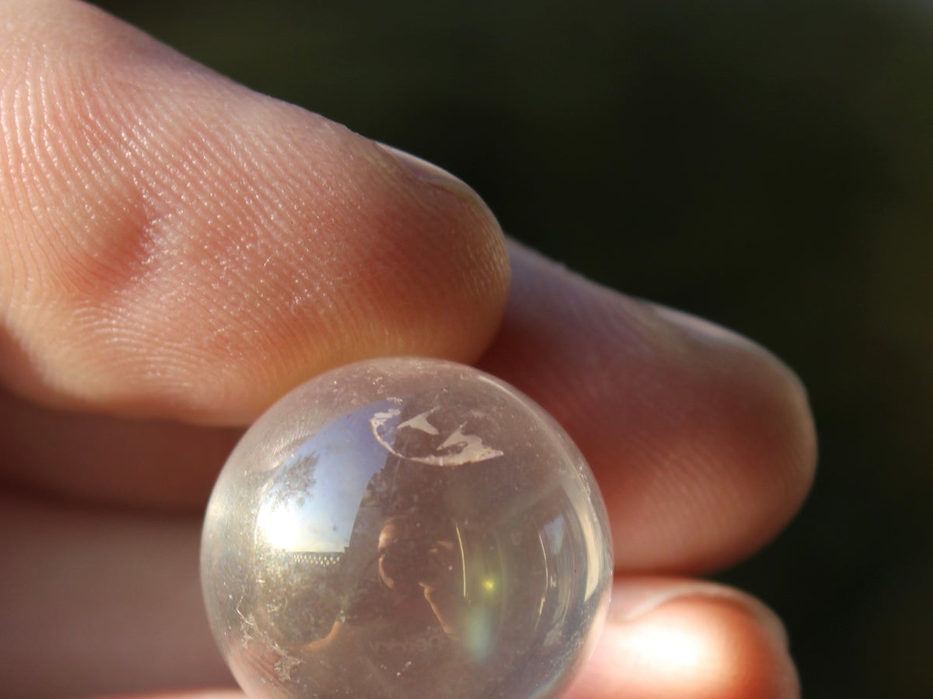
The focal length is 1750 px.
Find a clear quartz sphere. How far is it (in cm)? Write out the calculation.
Pixel: (406, 563)
Edges: (205, 542), (611, 579)
Size in pixels = √((611 - 205)² + (579 - 542)²) = 408 px
Actual size ≈ 2.0 cm
Distance from the camera = focal length · actual size / size in pixels = 1750 · 2.0 / 408 = 8.6 cm
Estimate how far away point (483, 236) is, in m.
0.10
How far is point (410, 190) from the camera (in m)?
0.10
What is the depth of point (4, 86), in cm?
9.8
